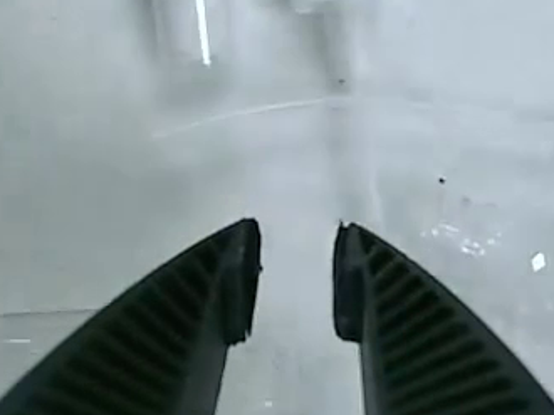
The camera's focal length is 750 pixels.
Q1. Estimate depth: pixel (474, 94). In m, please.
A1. Roughly 0.175 meters.

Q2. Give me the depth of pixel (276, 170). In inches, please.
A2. Roughly 7.2 inches.

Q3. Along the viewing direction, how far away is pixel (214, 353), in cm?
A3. Roughly 11.9 centimeters.

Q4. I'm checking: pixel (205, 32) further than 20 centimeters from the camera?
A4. Nope.

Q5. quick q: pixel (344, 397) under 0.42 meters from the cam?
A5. Yep.

